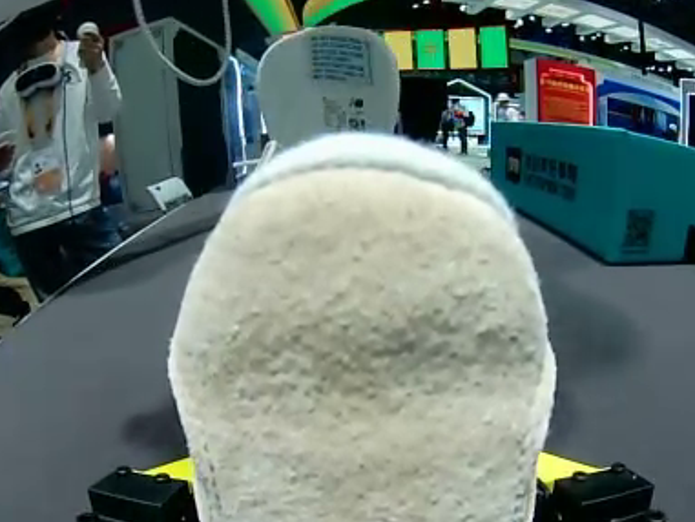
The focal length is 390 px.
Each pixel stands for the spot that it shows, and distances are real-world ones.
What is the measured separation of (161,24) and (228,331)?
555.2cm

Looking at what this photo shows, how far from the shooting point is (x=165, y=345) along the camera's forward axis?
243 mm

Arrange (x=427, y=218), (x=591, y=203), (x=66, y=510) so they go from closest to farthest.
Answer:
(x=427, y=218) → (x=66, y=510) → (x=591, y=203)

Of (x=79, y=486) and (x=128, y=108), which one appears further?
(x=128, y=108)

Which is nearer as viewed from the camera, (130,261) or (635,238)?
(635,238)

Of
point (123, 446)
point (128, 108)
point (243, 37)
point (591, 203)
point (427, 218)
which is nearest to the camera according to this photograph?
point (427, 218)

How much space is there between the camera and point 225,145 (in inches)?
196.51

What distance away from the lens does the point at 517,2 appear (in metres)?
5.017

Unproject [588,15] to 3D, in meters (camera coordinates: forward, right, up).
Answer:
(4.680, 3.928, 4.409)

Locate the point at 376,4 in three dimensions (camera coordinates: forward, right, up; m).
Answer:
(5.109, 0.376, 4.061)

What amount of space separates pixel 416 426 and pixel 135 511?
0.198 ft

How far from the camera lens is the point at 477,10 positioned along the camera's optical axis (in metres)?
5.180

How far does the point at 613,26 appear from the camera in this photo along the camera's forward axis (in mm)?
4654

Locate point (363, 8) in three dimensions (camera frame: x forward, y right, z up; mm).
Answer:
(5132, 183, 3989)

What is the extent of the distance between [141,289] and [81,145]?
1.104 meters

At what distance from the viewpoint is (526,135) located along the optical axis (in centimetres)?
49.9

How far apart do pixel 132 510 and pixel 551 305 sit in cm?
28.3

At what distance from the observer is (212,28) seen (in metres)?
4.571

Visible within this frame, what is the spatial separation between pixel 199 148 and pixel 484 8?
16.441ft

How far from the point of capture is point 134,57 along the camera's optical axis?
3923mm

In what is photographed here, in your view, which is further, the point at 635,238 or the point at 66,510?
the point at 635,238

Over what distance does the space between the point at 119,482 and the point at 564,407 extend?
0.185 m

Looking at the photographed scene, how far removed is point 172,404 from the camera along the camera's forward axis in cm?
18.4
